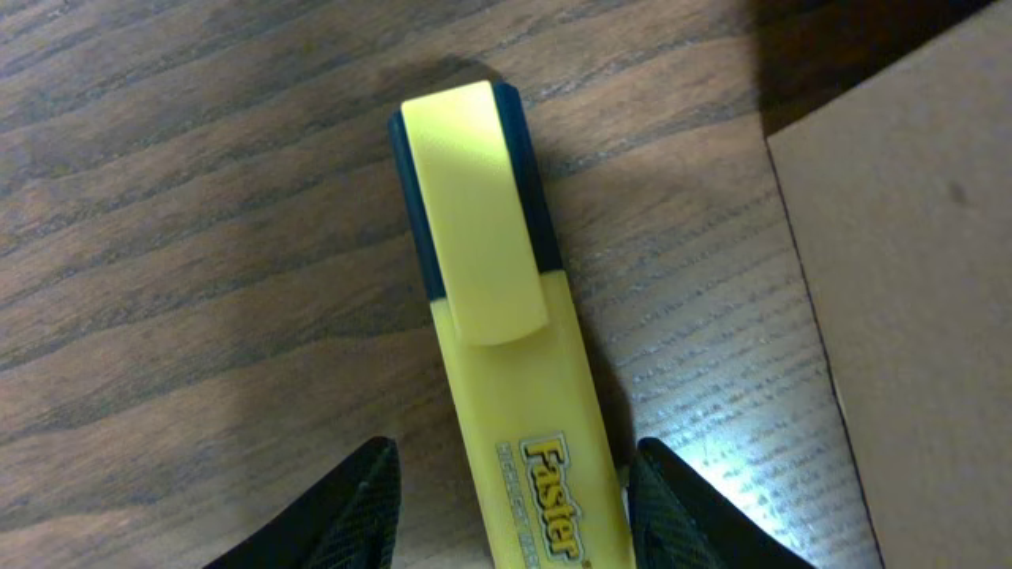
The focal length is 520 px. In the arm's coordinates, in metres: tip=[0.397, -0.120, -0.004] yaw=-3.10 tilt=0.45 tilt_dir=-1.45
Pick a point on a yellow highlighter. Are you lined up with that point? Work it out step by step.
Yellow highlighter: pixel (503, 315)
Going straight down, the gripper lands at: (504, 466)
Gap right in the picture ≈ 0.000 m
Gap up in the picture ≈ 0.029 m
Picture right, in the arm's axes = (cos(yaw), sin(yaw)) = (cos(-3.10), sin(-3.10)) = (-0.999, -0.042)
Picture up, in the arm's axes = (-sin(yaw), cos(yaw)) = (0.042, -0.999)
Move = gap right × picture right + gap up × picture up = 0.000 × (-0.999, -0.042) + 0.029 × (0.042, -0.999) = (0.001, -0.029) m
Goal = tip + move = (0.397, -0.120) + (0.001, -0.029) = (0.398, -0.149) m
Length of the move = √(0.001² + (-0.029)²) = 0.029 m
Lined up (within 0.02 m)? 0.029 ≥ 0.02, so no
